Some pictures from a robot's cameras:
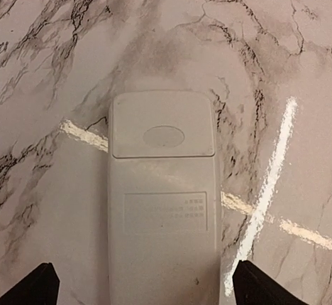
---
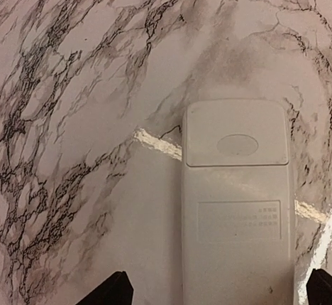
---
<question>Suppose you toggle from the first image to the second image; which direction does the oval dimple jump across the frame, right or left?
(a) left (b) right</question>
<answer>b</answer>
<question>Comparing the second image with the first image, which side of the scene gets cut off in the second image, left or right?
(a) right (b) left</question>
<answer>a</answer>
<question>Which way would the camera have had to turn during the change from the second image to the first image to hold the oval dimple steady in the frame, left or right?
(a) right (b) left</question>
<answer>b</answer>
